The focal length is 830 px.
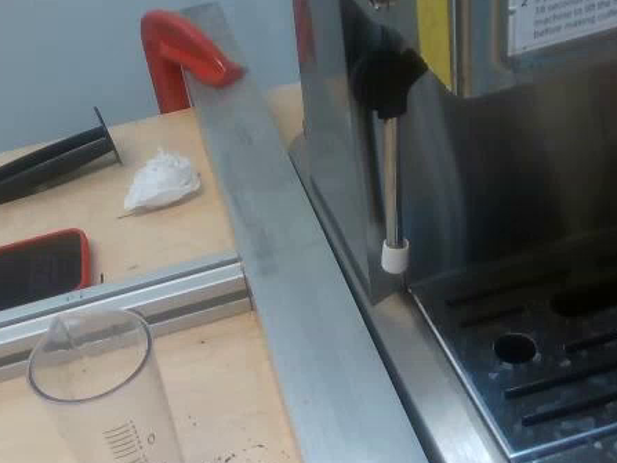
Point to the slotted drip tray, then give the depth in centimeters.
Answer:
(588, 342), 38.9 centimeters

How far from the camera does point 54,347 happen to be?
35.9 cm

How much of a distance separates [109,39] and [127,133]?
14.06 inches

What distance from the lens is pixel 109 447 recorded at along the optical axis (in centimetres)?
34.1

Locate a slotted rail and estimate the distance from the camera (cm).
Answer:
(24, 328), 48.9 cm

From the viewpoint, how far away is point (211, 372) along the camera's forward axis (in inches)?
18.91

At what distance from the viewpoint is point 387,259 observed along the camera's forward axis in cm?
40.5

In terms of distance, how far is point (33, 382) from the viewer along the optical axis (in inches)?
13.18

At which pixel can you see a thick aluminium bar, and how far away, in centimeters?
(285, 272), 46.1 centimeters

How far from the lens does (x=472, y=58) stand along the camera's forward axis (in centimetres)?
24.1

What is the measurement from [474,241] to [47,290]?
0.889 ft

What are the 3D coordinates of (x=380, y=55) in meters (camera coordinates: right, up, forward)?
(0.029, 0.072, 0.348)

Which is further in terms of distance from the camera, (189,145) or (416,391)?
(189,145)

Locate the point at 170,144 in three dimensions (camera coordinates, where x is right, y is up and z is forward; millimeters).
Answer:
(-113, 71, 680)

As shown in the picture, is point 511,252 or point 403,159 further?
point 511,252

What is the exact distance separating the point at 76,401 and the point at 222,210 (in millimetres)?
291

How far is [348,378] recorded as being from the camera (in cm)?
39.6

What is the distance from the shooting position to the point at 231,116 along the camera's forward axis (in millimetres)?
606

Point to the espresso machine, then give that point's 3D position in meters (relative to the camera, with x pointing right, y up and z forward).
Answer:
[533,162], at (0.107, 0.033, 0.408)

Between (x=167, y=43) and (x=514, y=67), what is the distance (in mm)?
484

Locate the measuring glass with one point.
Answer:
[112, 426]
